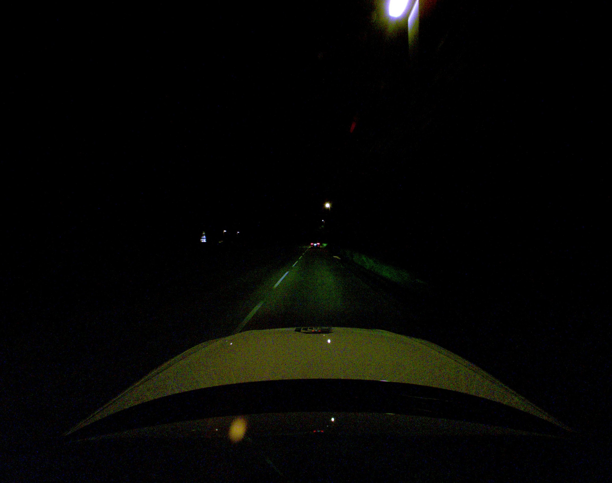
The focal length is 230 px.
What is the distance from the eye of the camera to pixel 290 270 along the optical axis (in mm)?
12309

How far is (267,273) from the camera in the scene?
11.4 metres

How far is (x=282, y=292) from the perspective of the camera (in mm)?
6997

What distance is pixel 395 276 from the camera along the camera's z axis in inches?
281

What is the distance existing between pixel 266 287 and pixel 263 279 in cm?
176

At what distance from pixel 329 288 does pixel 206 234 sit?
991 cm

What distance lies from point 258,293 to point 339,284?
9.17 ft

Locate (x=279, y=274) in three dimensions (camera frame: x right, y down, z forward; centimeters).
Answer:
(-144, 161, 1087)

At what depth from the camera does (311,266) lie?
553 inches

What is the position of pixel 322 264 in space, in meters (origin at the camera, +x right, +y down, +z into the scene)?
(0.82, 1.58, 14.73)

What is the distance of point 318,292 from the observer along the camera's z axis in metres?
6.97

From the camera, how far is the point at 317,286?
776 cm

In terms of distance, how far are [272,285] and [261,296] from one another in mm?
1559

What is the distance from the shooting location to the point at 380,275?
8.65 meters

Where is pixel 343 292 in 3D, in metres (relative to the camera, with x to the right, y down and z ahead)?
(0.98, 1.53, 6.80)

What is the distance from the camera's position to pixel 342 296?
640 centimetres
